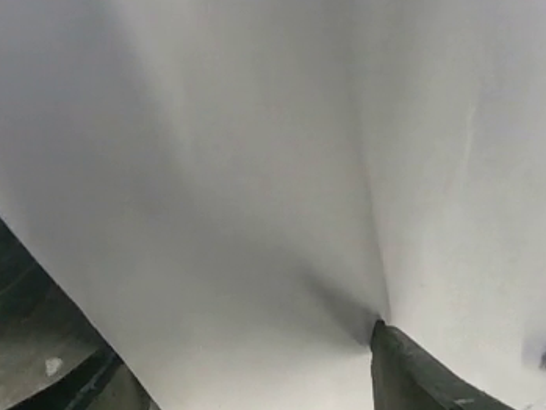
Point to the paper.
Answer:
(377, 111)

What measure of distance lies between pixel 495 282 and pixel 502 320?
0.012m

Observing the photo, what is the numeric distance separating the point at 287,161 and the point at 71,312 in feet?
0.175

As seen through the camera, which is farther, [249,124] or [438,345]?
[438,345]

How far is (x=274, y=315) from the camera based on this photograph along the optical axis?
15.4 centimetres

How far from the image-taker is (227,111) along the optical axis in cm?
12.5

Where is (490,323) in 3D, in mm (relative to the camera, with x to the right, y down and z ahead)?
(53, 29, 165)

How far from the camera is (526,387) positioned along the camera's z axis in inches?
6.84

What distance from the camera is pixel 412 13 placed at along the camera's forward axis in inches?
4.88

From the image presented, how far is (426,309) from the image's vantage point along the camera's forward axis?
16.1 cm

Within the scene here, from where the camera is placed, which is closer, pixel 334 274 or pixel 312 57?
pixel 312 57

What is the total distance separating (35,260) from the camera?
12.8 cm

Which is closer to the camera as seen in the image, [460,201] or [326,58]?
[326,58]

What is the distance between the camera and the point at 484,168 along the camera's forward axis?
0.473 feet

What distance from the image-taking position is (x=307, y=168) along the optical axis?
0.441 ft

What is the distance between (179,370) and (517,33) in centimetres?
10.1

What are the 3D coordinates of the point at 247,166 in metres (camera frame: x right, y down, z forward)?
(-0.005, -0.007, 0.131)

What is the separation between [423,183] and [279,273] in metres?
0.036
